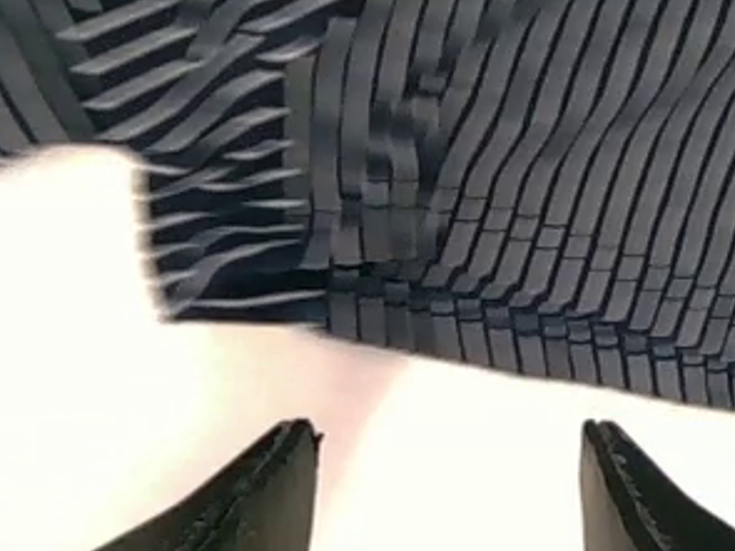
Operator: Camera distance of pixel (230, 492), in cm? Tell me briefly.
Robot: Relative to the camera, pixel (230, 492) sits at a depth of 11.3 centimetres.
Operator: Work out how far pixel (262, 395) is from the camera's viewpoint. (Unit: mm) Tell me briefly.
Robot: The camera is separated from pixel (262, 395) by 225 millimetres.
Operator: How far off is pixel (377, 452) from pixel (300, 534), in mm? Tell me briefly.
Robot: Between pixel (300, 534) and pixel (377, 452), the distance is 94 millimetres.
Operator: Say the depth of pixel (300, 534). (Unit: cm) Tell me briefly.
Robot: The camera is separated from pixel (300, 534) by 13.6 centimetres.
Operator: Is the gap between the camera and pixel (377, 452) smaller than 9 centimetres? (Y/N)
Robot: N.
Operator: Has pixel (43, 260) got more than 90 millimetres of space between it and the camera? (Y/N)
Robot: Y.
